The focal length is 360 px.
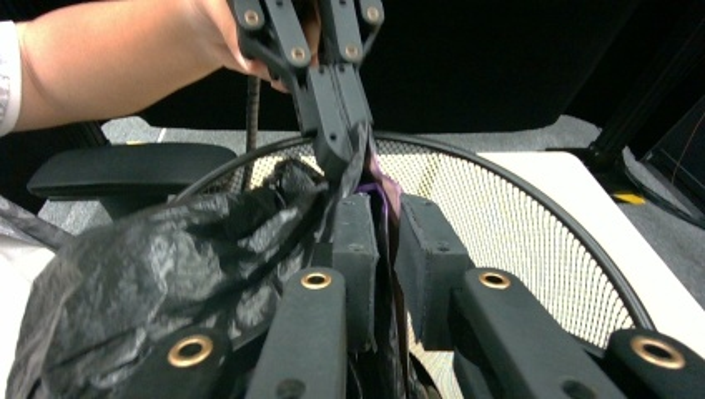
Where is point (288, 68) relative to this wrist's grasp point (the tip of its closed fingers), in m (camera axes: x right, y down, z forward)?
(-0.036, -0.062, 0.041)

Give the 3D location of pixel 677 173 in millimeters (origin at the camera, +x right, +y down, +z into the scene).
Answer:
(1398, -109, 1540)

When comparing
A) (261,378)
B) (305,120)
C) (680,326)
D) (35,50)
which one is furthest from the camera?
(680,326)

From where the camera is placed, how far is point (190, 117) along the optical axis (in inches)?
54.17

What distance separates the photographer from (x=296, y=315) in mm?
61

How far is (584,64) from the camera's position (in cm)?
143.7

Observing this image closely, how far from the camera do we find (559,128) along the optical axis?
1720 millimetres

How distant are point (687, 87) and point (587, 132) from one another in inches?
16.62

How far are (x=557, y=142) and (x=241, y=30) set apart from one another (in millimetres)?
1812

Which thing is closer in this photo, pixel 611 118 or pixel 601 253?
pixel 601 253

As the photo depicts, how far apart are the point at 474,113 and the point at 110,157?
132.6 cm

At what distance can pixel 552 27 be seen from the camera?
4.187ft

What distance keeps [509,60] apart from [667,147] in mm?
855

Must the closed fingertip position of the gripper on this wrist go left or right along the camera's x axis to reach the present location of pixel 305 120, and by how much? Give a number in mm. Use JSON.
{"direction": "left", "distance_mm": 28}

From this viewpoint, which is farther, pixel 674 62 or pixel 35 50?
pixel 674 62

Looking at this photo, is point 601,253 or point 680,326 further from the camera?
point 680,326

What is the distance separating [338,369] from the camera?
0.050m

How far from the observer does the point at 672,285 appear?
0.499 m

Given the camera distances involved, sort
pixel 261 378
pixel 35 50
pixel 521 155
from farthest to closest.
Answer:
pixel 521 155, pixel 35 50, pixel 261 378

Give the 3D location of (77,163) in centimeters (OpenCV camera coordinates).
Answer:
(-37.8, -4.9, 49.4)

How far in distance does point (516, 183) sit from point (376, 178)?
0.112 metres

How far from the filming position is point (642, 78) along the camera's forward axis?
52.79 inches

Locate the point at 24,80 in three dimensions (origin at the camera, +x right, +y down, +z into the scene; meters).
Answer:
(-0.319, -0.115, 0.350)

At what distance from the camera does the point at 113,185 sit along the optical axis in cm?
47.0

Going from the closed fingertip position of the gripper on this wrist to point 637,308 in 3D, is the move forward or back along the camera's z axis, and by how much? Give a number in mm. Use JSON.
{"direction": "forward", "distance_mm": 46}

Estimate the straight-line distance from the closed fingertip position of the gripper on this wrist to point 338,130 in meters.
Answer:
0.049

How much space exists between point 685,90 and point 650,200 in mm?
463
